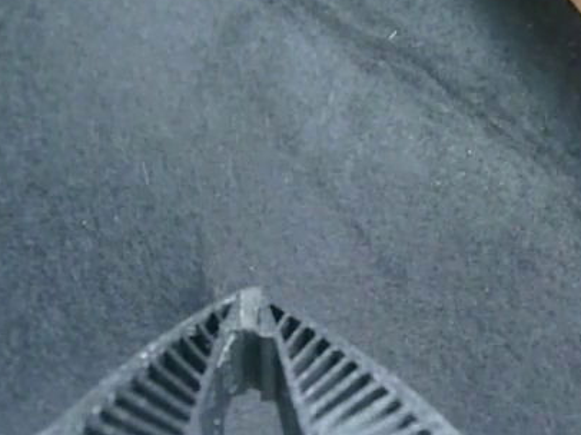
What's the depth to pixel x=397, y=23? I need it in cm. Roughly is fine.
18 centimeters
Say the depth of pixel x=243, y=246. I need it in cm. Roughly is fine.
16 centimeters
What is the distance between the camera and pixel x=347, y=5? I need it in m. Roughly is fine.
0.18 meters
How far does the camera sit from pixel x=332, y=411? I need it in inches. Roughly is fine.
4 inches
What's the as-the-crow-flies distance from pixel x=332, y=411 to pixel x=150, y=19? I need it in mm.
114 millimeters
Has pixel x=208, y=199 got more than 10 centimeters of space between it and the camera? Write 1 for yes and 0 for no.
1
